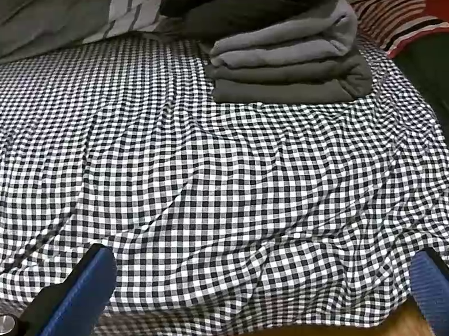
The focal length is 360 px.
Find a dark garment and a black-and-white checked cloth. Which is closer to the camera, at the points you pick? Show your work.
Dark garment: pixel (356, 84), depth ≈ 61.7 cm
Black-and-white checked cloth: pixel (237, 216), depth ≈ 46.2 cm
Comparison: 46.2 < 61.7
Closer: black-and-white checked cloth
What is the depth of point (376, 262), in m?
0.449
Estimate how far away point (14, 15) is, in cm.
66.0
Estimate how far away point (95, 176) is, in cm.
44.9
